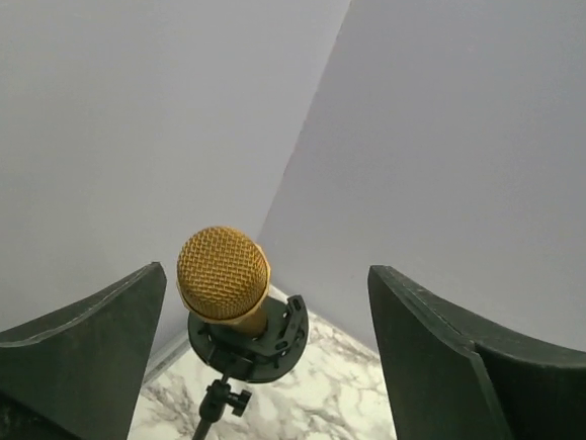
<question>How far away does the black shock mount @ (253, 341) sit from the point where this was shot? (in centimeters)</question>
<answer>32.4 centimeters</answer>
<question>Distance of the black shock mount @ (253, 341) relative to the microphone @ (223, 274)? (in centimeters)</question>
<answer>15.6 centimeters</answer>
<question>Please give distance of the spot at pixel (250, 176) from the spot at pixel (24, 394). (in centimeters)</question>
<answer>58.1 centimeters</answer>
<question>How far is the spot at pixel (137, 6) from the spot at pixel (53, 76)? (in centimeters)</question>
<answer>8.2 centimeters</answer>
